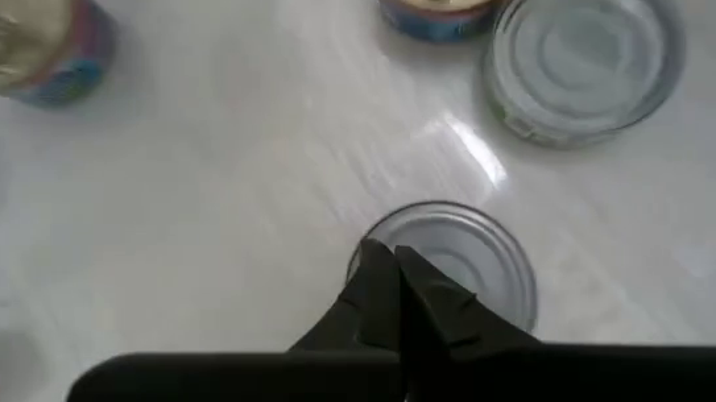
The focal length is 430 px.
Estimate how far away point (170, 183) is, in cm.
25.4
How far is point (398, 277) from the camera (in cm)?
8.6
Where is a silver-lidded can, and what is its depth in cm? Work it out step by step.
Location: (586, 54)
Endpoints: (485, 57), (683, 57)
Size in pixels = 683 - 485 = 198 px
Physical size ≈ 8.9 cm
Depth = focal length * physical size / size in pixels = 430 * 8.9 / 198 = 19.3 cm
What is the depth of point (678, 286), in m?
0.21
